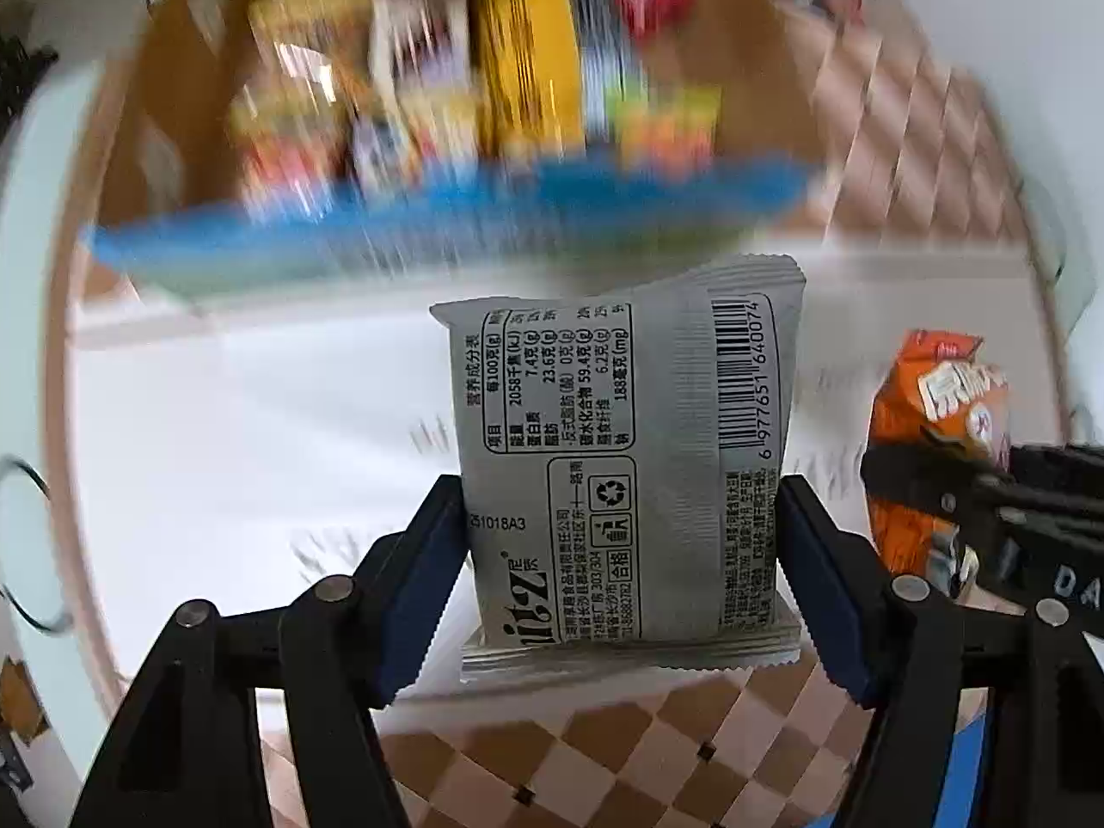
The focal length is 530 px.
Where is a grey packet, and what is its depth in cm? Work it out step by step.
Pixel: (624, 446)
Edges: (463, 486), (783, 458)
Span in the image = √((783 - 463)² + (486 - 458)²) = 321 px
True span ≈ 6.6 cm
Distance = focal length × true span / span in the image = 530 × 6.6 / 321 = 10.9 cm
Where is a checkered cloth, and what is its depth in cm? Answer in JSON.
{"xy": [616, 773], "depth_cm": 25.3}
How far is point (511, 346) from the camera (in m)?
0.105
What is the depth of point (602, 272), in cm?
31.0
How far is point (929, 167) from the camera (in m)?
0.418
